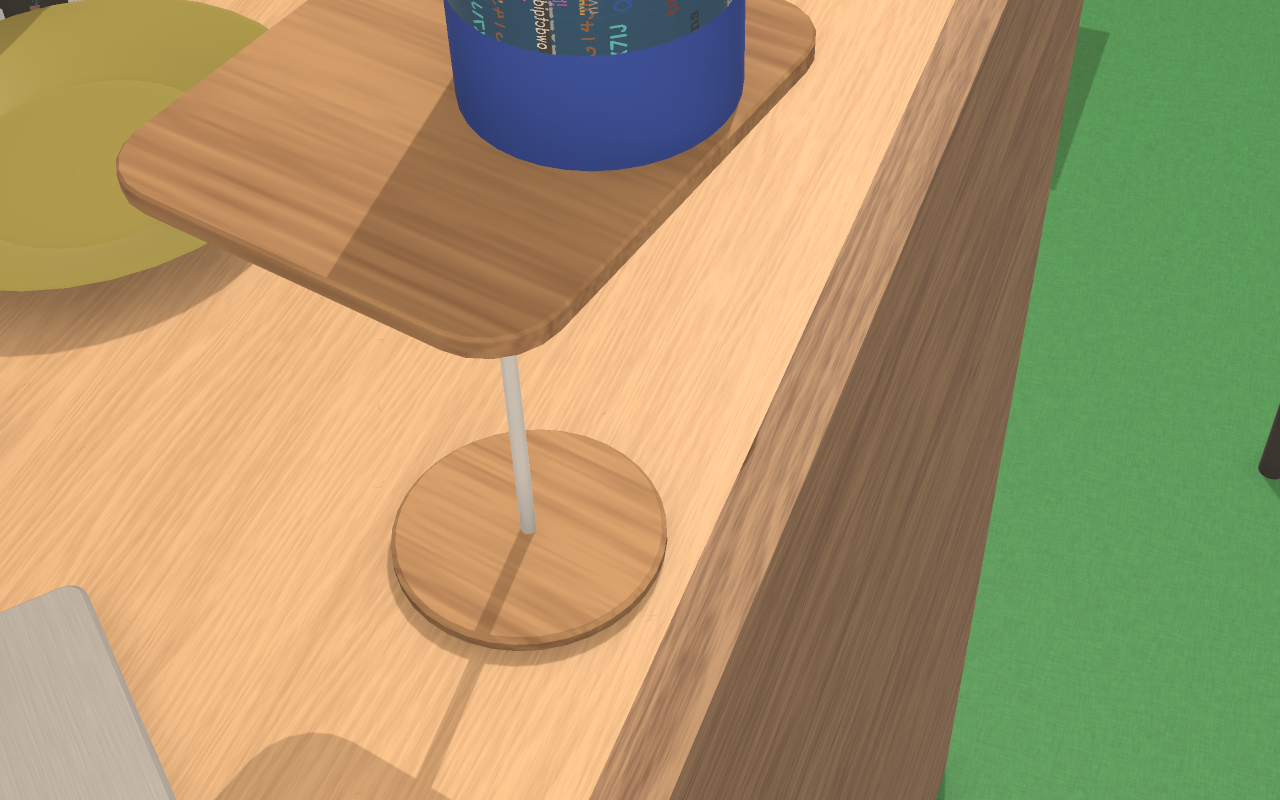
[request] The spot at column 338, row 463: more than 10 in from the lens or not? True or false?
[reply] true
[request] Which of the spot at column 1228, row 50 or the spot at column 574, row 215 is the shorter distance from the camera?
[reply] Should be the spot at column 574, row 215.
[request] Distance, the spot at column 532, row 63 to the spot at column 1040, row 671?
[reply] Somewhere around 53.3 in.
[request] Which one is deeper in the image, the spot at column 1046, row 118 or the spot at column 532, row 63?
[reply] The spot at column 1046, row 118 is farther.
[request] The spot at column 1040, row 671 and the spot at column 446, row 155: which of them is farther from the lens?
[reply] The spot at column 1040, row 671.
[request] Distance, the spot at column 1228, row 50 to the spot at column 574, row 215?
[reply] About 83.5 in.
